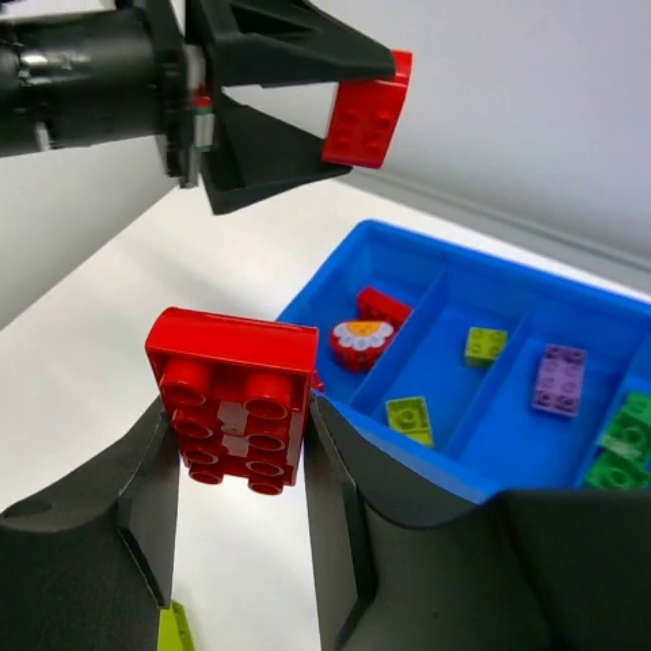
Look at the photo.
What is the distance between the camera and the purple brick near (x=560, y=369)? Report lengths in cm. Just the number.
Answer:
44.2
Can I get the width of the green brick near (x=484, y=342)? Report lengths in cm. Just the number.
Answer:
3.0
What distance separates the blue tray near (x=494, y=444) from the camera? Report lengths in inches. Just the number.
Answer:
17.2
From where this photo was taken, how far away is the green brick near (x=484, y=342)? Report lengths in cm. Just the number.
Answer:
47.5
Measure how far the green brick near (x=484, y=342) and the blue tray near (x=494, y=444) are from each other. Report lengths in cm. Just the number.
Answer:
9.1
